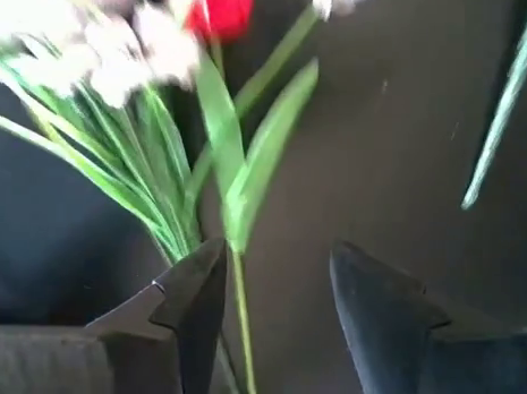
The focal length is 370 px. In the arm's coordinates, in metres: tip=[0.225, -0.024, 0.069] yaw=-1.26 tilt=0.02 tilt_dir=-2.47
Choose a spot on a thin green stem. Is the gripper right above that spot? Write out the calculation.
Thin green stem: at (241, 315)
Going straight down, the gripper lands at: (269, 176)
Error right in the picture: about -0.015 m
Error up in the picture: about -0.089 m
Picture right, in the arm's axes = (cos(yaw), sin(yaw)) = (cos(-1.26), sin(-1.26)) = (0.306, -0.952)
Picture up, in the arm's axes = (-sin(yaw), cos(yaw)) = (0.952, 0.306)
Move = error right * picture right + error up * picture up = -0.015 * (0.306, -0.952) + (-0.089) * (0.952, 0.306) = (-0.089, -0.013) m
Goal = tip + move = (0.225, -0.024) + (-0.089, -0.013) = (0.136, -0.037) m
Distance to move = sqrt((-0.089)^2 + (-0.013)^2) = 0.090 m
Lined up (within 0.02 m)? 0.090 >= 0.02, so no
